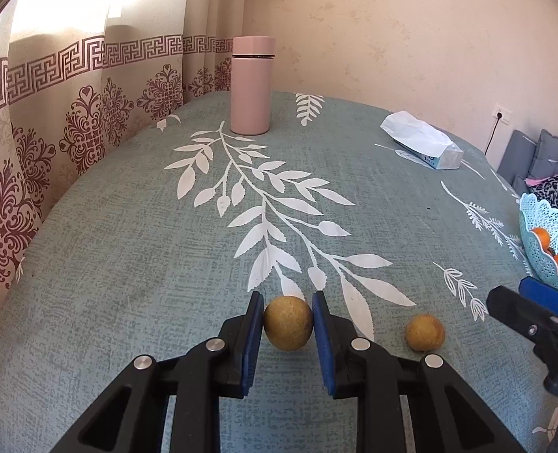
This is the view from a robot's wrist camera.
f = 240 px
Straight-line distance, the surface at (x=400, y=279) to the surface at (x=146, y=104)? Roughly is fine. about 22 in
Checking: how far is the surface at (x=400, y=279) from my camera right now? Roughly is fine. about 7 in
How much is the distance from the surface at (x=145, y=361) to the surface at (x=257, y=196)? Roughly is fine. about 7 in
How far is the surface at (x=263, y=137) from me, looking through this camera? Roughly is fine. about 14 in
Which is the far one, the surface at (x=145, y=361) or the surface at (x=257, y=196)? the surface at (x=257, y=196)
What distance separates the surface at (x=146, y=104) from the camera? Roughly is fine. about 17 in
